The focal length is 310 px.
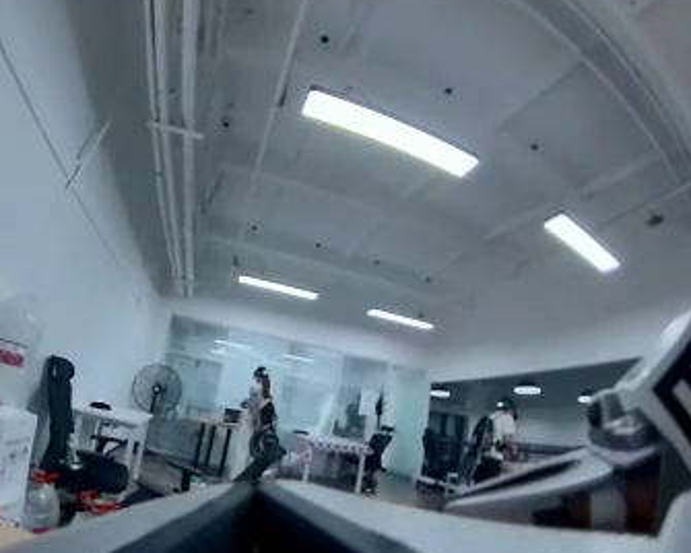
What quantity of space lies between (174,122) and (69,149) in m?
0.755

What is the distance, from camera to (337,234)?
4.934 meters

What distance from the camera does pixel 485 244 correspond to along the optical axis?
15.407ft

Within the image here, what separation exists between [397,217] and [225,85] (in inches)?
98.96

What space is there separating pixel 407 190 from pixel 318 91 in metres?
2.328

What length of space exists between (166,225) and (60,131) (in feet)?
5.904

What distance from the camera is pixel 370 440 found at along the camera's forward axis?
16.259ft

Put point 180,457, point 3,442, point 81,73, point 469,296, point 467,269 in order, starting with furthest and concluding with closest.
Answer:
point 469,296
point 467,269
point 180,457
point 81,73
point 3,442

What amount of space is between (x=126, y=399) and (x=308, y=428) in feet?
9.819

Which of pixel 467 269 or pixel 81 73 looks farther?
pixel 467 269

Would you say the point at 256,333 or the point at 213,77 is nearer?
the point at 213,77

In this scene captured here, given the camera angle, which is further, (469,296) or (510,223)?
(469,296)

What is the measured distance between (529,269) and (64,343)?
6.135 metres

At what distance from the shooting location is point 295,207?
14.392ft

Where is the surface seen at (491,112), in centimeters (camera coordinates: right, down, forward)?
(136.1, -146.8, 277.6)

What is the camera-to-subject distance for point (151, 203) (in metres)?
3.209

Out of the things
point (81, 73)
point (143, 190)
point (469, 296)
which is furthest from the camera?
point (469, 296)

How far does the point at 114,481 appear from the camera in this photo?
1.282 meters

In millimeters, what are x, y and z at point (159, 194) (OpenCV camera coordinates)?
(-1600, -797, 2468)

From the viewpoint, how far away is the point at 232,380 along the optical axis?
4.665 metres

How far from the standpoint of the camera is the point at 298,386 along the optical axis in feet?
16.382

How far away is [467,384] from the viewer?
18.500ft

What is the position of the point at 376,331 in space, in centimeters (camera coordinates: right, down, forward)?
(56.0, 94.7, 559.3)
